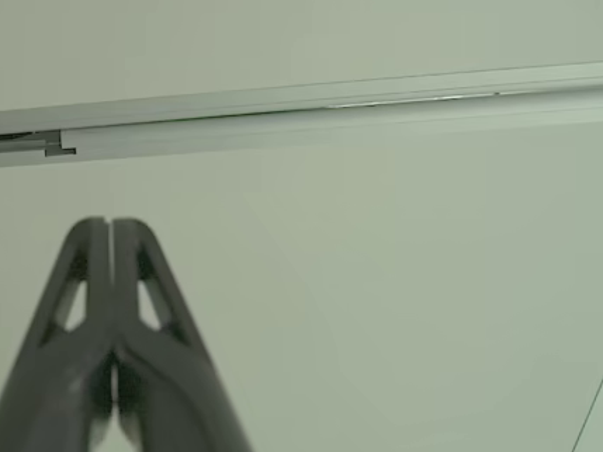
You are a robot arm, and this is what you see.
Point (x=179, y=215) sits 815 millimeters from the camera.
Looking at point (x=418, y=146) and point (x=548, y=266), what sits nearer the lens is point (x=418, y=146).
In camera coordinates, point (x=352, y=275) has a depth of 941 millimeters.
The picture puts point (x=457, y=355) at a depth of 1078 millimeters.
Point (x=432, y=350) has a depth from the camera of 1058 millimeters.
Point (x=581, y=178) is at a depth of 959 millimeters.
